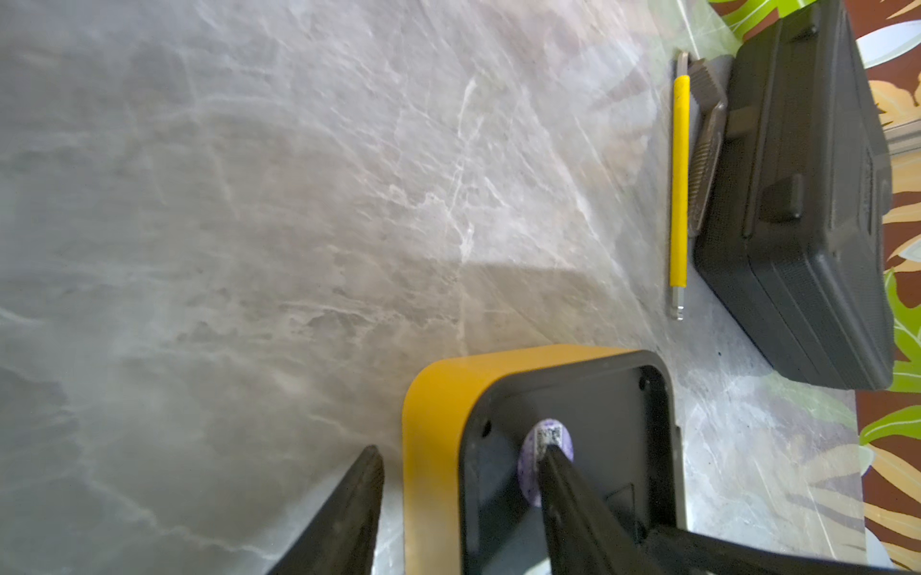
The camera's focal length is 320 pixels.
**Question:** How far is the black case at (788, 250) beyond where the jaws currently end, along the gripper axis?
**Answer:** roughly 11.0 centimeters

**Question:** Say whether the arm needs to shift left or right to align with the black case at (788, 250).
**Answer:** right

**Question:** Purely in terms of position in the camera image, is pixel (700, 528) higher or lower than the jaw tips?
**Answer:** lower

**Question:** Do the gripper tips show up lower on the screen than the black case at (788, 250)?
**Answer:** yes

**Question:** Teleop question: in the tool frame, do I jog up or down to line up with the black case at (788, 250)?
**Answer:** up

